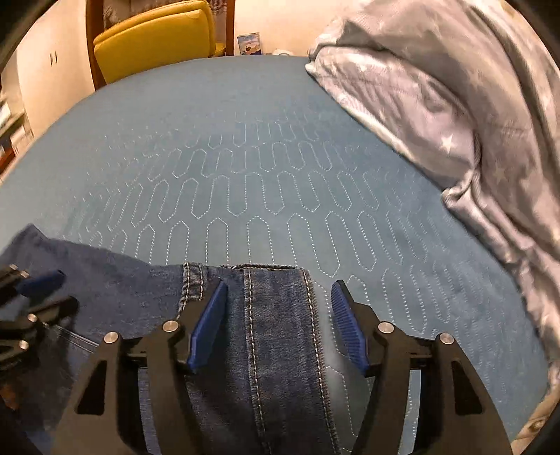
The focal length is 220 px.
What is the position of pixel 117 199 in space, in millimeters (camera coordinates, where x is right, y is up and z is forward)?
(-193, 38, 200)

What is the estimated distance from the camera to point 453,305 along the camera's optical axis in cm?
15.3

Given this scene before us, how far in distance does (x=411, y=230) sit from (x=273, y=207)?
0.150 metres

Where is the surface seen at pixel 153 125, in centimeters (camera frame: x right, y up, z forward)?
(-24.0, 20.0, 31.8)

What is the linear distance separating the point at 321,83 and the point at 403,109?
0.345 metres

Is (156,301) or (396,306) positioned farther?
(396,306)

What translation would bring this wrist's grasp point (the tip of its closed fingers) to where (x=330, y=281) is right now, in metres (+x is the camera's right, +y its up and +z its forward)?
(0.038, -0.002, 0.035)

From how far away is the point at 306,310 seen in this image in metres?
0.114

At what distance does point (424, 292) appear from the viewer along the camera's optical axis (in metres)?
0.162

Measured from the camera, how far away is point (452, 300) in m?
0.157

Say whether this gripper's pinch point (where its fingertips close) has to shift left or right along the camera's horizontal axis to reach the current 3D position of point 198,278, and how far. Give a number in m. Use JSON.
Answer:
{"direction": "left", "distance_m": 0.049}

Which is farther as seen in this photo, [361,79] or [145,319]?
[361,79]

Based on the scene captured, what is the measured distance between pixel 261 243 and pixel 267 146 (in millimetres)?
159

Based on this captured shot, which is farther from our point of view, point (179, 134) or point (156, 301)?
point (179, 134)

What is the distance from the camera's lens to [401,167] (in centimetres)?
28.3

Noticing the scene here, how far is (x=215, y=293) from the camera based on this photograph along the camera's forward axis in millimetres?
99

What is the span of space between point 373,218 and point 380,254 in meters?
0.044

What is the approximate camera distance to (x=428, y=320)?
5.71 inches

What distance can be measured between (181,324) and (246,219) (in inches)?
5.17

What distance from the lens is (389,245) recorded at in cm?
19.1

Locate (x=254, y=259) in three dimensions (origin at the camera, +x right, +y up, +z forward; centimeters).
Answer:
(-2.2, -2.2, 16.9)

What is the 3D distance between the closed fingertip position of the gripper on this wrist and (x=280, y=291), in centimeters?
1.1

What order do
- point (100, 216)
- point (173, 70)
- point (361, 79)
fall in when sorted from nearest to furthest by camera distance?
point (100, 216)
point (361, 79)
point (173, 70)

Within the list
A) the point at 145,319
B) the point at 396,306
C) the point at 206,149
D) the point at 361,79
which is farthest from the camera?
the point at 361,79

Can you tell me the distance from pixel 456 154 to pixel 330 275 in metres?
0.242

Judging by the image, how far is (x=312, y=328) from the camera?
10.8 centimetres

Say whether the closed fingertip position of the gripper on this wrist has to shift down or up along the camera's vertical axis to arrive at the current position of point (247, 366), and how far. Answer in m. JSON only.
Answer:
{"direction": "down", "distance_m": 0.031}
